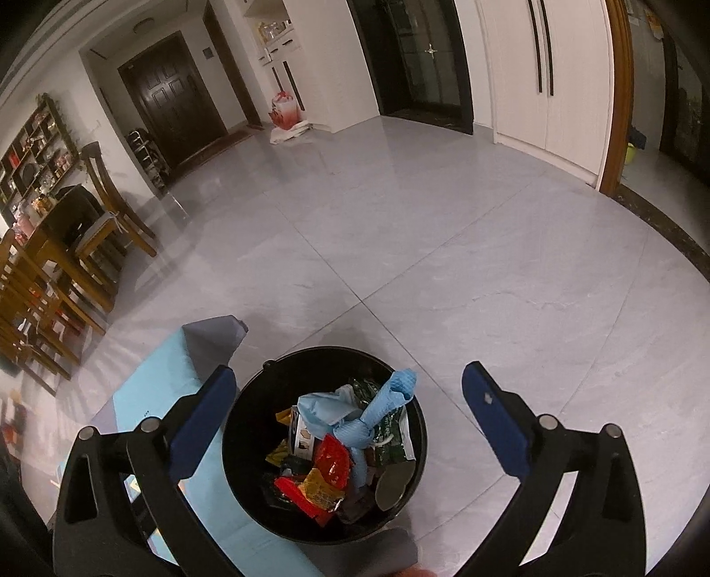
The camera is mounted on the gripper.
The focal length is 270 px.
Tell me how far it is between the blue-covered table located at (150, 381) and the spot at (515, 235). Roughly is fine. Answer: 107 cm
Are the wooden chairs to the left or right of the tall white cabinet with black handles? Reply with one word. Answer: Left
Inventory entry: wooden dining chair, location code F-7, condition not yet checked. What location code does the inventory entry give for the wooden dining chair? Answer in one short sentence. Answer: The location code is F-7.
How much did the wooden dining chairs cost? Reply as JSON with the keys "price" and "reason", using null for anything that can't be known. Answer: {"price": null, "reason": "The photo does not show what the chairs cost."}
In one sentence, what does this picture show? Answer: A gripper with two dark blue fingers is held over a round black bin of wrappers and other rubbish, in a home with a shiny grey tiled floor and wooden furniture.
